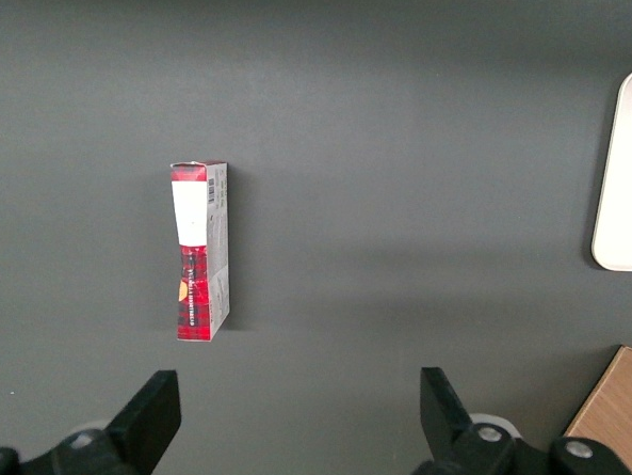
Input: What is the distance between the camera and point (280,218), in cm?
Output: Depth: 53.6 centimetres.
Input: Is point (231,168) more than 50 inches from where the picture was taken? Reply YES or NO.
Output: NO
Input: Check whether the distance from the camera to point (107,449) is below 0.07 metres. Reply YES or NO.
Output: NO
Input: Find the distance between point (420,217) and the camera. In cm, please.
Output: Roughly 53.2 centimetres from the viewpoint.
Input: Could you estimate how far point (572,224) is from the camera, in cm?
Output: Roughly 53.2 centimetres from the viewpoint.
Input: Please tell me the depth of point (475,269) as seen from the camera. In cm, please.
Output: Estimated at 54.4 centimetres.
